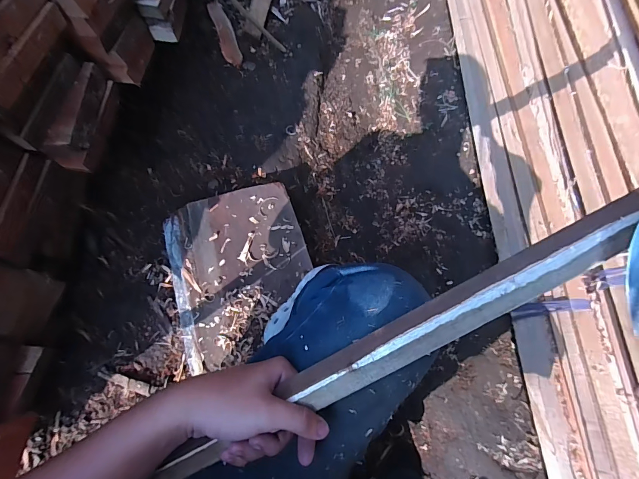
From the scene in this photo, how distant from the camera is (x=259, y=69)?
1.041m

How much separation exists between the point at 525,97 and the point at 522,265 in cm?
73.0

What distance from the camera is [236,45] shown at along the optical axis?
1.047 meters

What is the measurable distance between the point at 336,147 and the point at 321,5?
0.558 m

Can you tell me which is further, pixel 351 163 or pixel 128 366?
pixel 351 163

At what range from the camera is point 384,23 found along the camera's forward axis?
121.6cm

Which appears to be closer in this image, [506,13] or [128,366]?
[128,366]

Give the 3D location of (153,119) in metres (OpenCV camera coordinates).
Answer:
(-0.451, -0.326, 0.904)

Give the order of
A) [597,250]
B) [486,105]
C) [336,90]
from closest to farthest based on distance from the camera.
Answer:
[597,250]
[486,105]
[336,90]

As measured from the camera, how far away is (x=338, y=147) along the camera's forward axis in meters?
1.083

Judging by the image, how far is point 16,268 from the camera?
59.4cm

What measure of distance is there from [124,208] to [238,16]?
72.8 cm

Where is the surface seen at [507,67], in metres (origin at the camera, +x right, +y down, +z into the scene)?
(0.455, -0.420, 0.829)

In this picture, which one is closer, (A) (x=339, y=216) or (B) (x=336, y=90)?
(A) (x=339, y=216)

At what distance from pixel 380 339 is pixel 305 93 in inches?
37.29

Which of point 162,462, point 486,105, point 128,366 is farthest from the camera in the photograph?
point 486,105

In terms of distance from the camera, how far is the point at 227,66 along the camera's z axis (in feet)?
3.385

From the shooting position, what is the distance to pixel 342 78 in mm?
1163

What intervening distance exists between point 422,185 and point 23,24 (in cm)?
92.4

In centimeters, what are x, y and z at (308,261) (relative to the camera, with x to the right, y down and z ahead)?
(-2.6, 5.1, 79.4)

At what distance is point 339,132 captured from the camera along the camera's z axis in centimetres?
108.6

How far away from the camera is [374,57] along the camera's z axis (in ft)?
3.887

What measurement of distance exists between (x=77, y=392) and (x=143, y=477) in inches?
26.07
